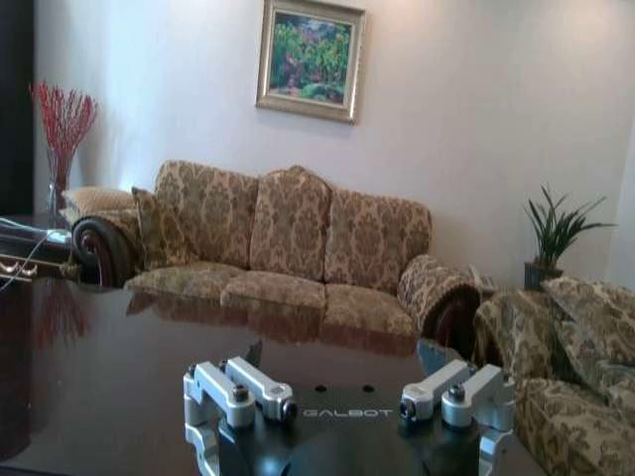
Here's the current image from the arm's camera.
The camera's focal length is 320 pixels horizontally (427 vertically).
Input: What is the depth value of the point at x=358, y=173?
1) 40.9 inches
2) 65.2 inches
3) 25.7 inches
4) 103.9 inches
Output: 4)
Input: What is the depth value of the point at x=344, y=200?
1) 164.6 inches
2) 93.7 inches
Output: 2)
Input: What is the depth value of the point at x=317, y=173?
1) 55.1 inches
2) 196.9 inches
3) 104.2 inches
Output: 3)
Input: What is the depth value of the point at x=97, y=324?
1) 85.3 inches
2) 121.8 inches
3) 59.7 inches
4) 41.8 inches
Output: 4)
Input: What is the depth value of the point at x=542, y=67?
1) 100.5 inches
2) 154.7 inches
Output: 1)
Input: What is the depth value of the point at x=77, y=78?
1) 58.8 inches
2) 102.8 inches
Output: 2)
